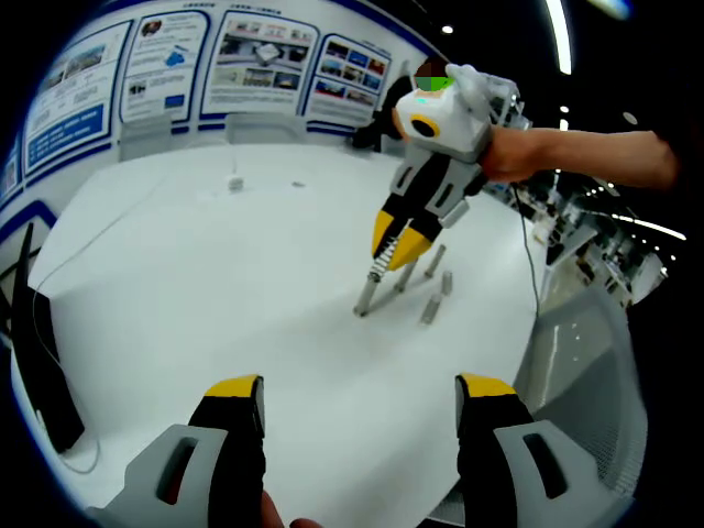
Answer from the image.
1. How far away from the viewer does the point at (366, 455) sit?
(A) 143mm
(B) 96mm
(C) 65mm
A
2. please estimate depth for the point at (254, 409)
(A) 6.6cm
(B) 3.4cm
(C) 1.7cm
A
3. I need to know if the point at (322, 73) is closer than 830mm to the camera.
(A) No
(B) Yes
A
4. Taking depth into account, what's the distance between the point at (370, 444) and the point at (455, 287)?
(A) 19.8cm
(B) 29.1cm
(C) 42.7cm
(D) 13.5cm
B
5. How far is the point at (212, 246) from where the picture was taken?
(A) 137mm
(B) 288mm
B
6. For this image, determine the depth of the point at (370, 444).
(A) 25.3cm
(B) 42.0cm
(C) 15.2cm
C
